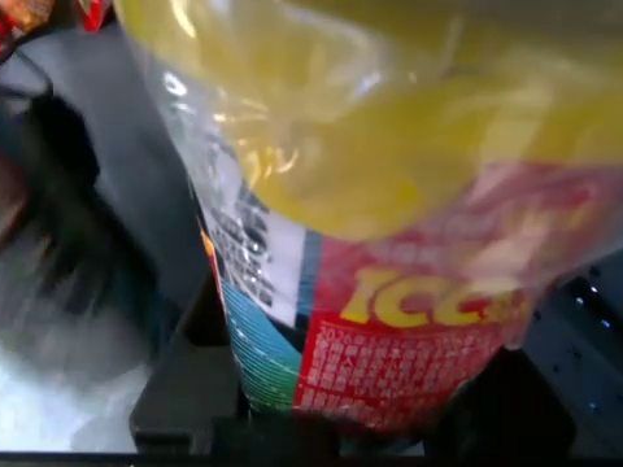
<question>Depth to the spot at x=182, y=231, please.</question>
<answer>31 centimeters or so.</answer>
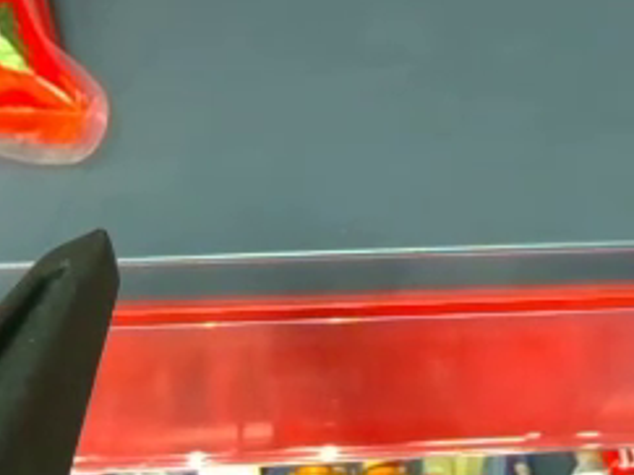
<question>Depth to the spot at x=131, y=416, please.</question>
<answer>19 centimeters or so.</answer>
